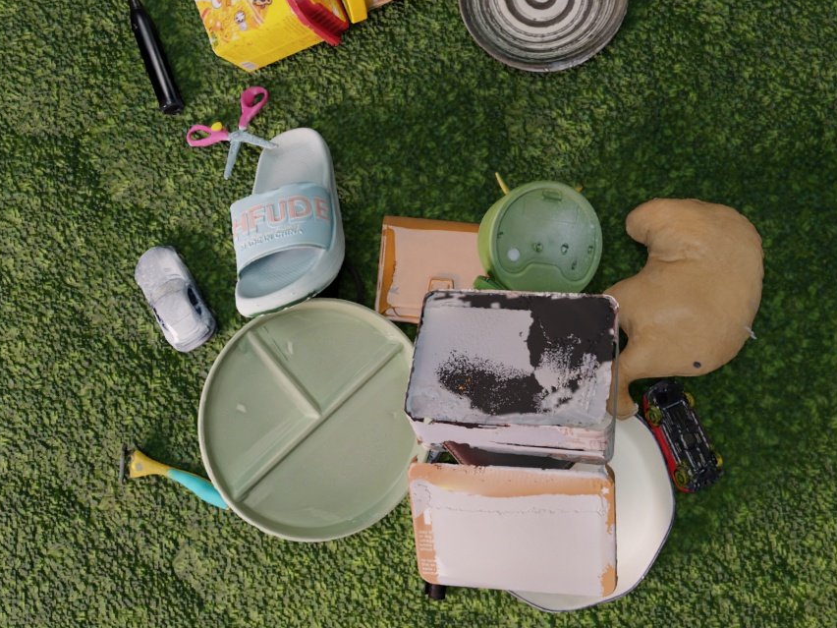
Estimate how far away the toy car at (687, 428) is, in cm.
85.6
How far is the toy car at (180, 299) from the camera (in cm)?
94.9
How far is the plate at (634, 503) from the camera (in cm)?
86.0
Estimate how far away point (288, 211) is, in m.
0.841
